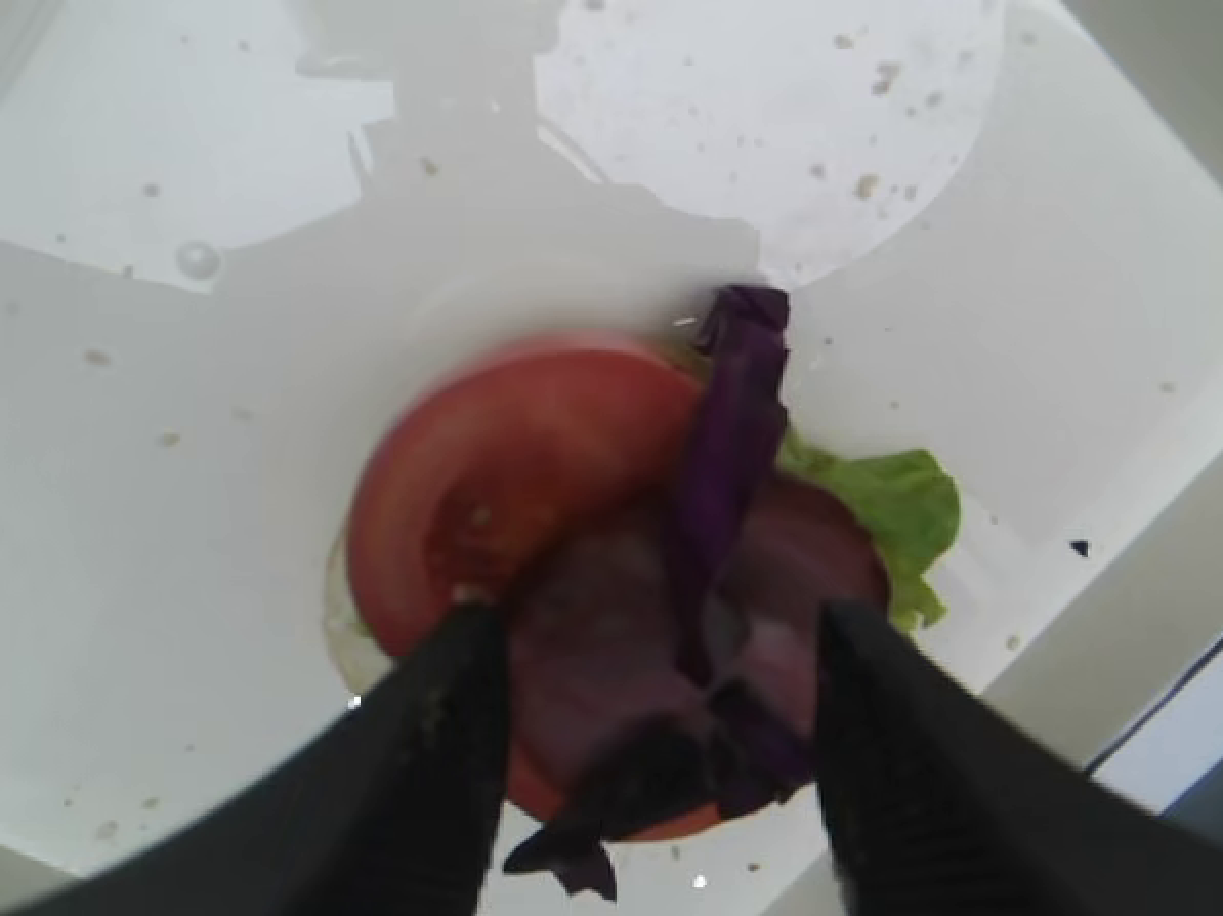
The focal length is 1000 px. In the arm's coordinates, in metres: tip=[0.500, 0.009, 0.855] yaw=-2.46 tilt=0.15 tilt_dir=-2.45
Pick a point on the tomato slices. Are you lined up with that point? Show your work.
Tomato slices: at (502, 482)
Spot straight below the gripper: (638, 579)
Offset right in the image: about -0.018 m
Offset up in the image: about 0.013 m
Image right, in the arm's axes = (cos(yaw), sin(yaw)) = (cos(-2.46), sin(-2.46)) = (-0.777, -0.630)
Image up, in the arm's axes = (-sin(yaw), cos(yaw)) = (0.630, -0.777)
Move = offset right * image right + offset up * image up = -0.018 * (-0.777, -0.630) + 0.013 * (0.630, -0.777) = (0.022, 0.001) m
Goal = tip + move = (0.500, 0.009) + (0.022, 0.001) = (0.522, 0.010) m
Distance to move = sqrt(0.022^2 + 0.001^2) = 0.022 m
Lined up (within 0.02 m)? 0.022 >= 0.02, so no
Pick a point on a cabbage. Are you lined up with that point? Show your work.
Cabbage: at (718, 515)
Spot straight below the gripper: (638, 579)
Offset right in the image: about 0.011 m
Offset up in the image: about 0.010 m
Image right, in the arm's axes = (cos(yaw), sin(yaw)) = (cos(-2.46), sin(-2.46)) = (-0.777, -0.630)
Image up, in the arm's axes = (-sin(yaw), cos(yaw)) = (0.630, -0.777)
Move = offset right * image right + offset up * image up = 0.011 * (-0.777, -0.630) + 0.010 * (0.630, -0.777) = (-0.002, -0.015) m
Goal = tip + move = (0.500, 0.009) + (-0.002, -0.015) = (0.498, -0.006) m
Distance to move = sqrt((-0.002)^2 + (-0.015)^2) = 0.015 m
Lined up (within 0.02 m)? 0.015 < 0.02, so yes
